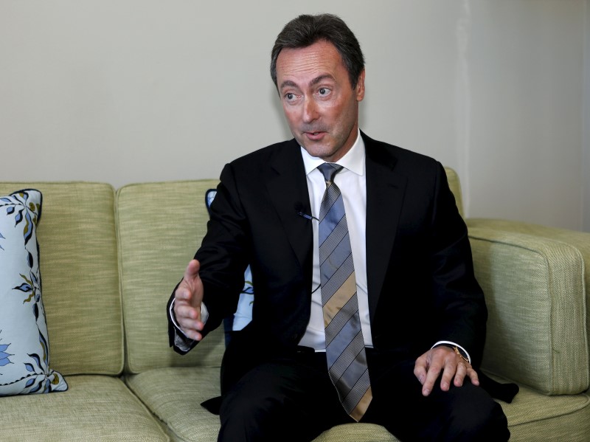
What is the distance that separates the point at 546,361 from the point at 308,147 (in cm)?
82

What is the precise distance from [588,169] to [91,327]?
2271 mm

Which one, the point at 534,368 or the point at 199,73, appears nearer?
the point at 534,368

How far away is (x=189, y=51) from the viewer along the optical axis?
105 inches

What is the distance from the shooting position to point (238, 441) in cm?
158

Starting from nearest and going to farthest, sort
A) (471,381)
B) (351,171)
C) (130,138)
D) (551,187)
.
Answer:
(471,381), (351,171), (130,138), (551,187)

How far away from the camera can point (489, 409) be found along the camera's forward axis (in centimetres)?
166

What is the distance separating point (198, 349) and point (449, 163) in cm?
138

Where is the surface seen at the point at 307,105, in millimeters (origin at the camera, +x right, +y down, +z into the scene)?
(33, -292, 1970)

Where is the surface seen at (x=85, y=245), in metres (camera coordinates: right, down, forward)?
(-0.60, 0.07, 2.24)

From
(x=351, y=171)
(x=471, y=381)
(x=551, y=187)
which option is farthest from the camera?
(x=551, y=187)

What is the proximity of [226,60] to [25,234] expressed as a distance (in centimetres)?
105

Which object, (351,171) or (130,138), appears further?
(130,138)

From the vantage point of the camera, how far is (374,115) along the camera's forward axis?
3000mm

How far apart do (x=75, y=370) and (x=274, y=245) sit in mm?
703

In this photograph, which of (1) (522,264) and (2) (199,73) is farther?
(2) (199,73)

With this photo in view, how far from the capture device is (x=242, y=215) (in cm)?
204

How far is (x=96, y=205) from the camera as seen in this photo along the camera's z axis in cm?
228

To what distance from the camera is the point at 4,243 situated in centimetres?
195

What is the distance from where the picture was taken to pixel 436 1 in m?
3.04

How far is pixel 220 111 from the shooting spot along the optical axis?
2.74 m

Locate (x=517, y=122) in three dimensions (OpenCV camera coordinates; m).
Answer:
(0.93, -0.41, 3.24)

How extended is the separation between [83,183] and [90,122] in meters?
0.33
